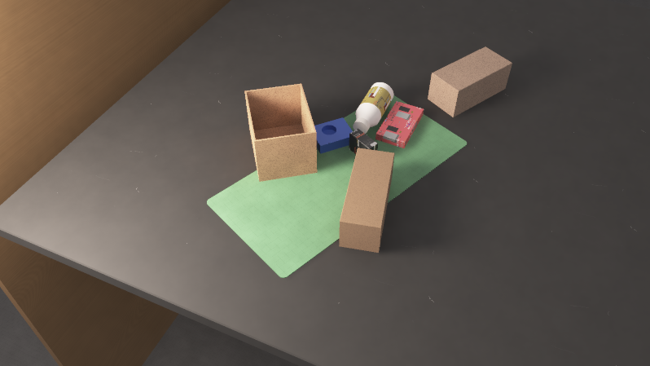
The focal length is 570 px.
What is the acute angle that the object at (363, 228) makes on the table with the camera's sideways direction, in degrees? 78
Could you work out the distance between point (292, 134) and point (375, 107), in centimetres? 17.1
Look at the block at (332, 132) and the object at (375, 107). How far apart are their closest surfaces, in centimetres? 0.5
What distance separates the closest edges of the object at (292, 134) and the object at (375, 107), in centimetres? 8.8
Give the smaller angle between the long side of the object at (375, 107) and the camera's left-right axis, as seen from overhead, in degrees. 66
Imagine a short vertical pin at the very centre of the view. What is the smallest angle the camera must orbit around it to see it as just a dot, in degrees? 43
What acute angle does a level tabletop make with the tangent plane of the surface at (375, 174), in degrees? 0
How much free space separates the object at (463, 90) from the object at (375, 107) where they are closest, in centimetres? 7.8
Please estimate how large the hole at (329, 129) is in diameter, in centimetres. 2.9
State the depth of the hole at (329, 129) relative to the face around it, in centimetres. 1.1
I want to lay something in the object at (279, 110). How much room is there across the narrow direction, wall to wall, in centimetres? 10.0
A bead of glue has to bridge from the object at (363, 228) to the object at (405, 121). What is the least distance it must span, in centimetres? 8.4
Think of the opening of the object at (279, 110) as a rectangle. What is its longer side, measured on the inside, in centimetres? 13.3
